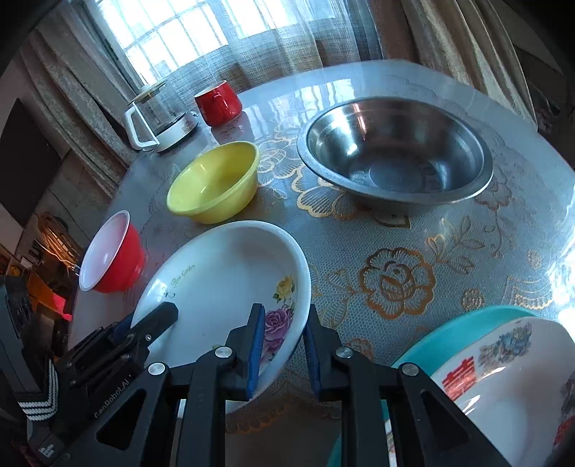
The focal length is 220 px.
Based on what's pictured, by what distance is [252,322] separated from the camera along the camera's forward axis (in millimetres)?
100

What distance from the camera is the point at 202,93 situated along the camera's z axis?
353 mm

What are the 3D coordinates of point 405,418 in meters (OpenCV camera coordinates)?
(0.038, 0.053, 0.046)

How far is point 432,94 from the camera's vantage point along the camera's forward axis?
268 mm

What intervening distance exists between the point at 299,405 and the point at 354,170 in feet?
0.686

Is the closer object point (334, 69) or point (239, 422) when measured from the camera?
point (239, 422)

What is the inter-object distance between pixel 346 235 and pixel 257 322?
0.106 metres

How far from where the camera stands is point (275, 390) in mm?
124

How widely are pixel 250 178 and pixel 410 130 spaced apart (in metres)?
0.175

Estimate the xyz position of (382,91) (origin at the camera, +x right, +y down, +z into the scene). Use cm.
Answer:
(19.2, -30.4, 30.7)

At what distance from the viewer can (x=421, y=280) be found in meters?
0.132

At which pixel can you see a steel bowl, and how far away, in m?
(395,151), 0.199 m

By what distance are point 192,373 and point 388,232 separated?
0.529ft

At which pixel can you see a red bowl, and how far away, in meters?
(108,255), 0.241 meters

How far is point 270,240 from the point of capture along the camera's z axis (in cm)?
15.3

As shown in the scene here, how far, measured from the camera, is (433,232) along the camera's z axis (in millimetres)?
146

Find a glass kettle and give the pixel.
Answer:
(158, 115)

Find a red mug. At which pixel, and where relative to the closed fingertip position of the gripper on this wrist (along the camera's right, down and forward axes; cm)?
(217, 102), offset (-13.0, -33.1, 22.5)

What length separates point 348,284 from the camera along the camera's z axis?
15.0cm

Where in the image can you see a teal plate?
[449, 334]

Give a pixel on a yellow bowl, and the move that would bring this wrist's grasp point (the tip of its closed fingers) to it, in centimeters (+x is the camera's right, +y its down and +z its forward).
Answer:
[216, 180], offset (-8.4, -12.5, 12.9)

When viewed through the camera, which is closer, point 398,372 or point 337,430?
point 398,372

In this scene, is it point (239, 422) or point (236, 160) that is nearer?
point (239, 422)
